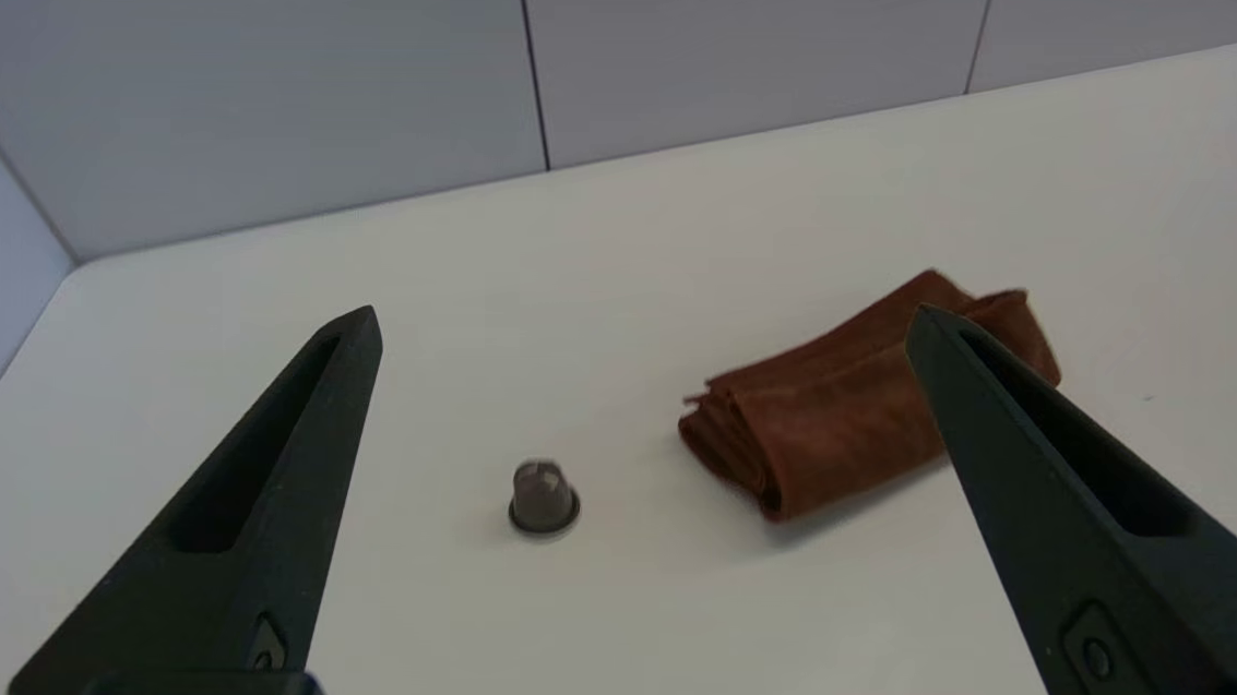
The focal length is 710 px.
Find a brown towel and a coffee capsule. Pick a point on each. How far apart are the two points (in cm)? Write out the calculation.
Brown towel: at (863, 405), depth: about 33.8 cm
Coffee capsule: at (543, 499), depth: about 33.3 cm
Difference across the image: about 15.9 cm
Depth difference = 33.8 - 33.3 = 0.5 cm
Distance = sqrt(difference across the image^2 + depth difference^2) = sqrt(15.9^2 + 0.5^2) = 15.9 cm
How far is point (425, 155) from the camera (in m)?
0.592
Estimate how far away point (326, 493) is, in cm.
9.5
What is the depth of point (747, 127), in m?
0.636
